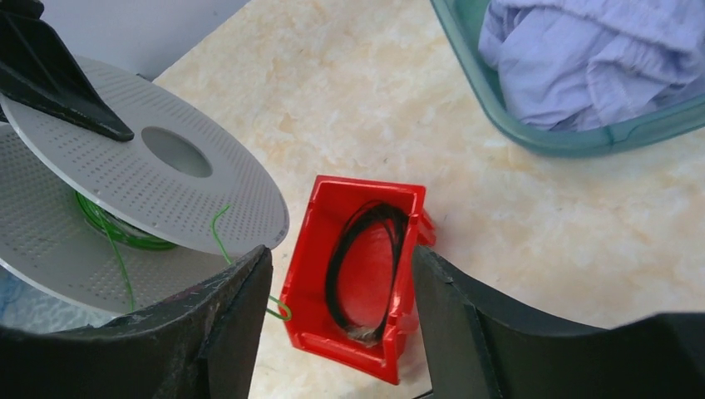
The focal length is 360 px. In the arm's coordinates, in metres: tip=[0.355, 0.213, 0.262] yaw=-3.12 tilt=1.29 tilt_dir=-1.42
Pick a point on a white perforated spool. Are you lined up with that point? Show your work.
White perforated spool: pixel (167, 201)
Going straight down, the gripper lands at: (442, 309)
Offset right in the image ≈ -0.114 m
Offset up in the image ≈ 0.041 m
Image right, in the arm's axes = (cos(yaw), sin(yaw)) = (cos(-3.12), sin(-3.12)) = (-1.000, -0.022)
Image up, in the arm's axes = (-sin(yaw), cos(yaw)) = (0.022, -1.000)
Move = offset right × image right + offset up × image up = -0.114 × (-1.000, -0.022) + 0.041 × (0.022, -1.000) = (0.115, -0.038) m
New position = tip + move = (0.355, 0.213) + (0.115, -0.038) = (0.470, 0.175) m
Distance to move = √(0.115² + (-0.038)²) = 0.121 m
Lined up (within 0.02 m)? 0.121 ≥ 0.02, so no
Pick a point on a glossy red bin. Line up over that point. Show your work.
Glossy red bin: pixel (341, 194)
Going straight down, the gripper lands at: (442, 309)
Offset right in the image ≈ -0.086 m
Offset up in the image ≈ 0.116 m
Image right, in the arm's axes = (cos(yaw), sin(yaw)) = (cos(-3.12), sin(-3.12)) = (-1.000, -0.022)
Image up, in the arm's axes = (-sin(yaw), cos(yaw)) = (0.022, -1.000)
Move = offset right × image right + offset up × image up = -0.086 × (-1.000, -0.022) + 0.116 × (0.022, -1.000) = (0.089, -0.114) m
New position = tip + move = (0.355, 0.213) + (0.089, -0.114) = (0.444, 0.099) m
Distance to move = √(0.089² + (-0.114)²) = 0.145 m
Lined up already (within 0.02 m)? 0.145 ≥ 0.02, so no
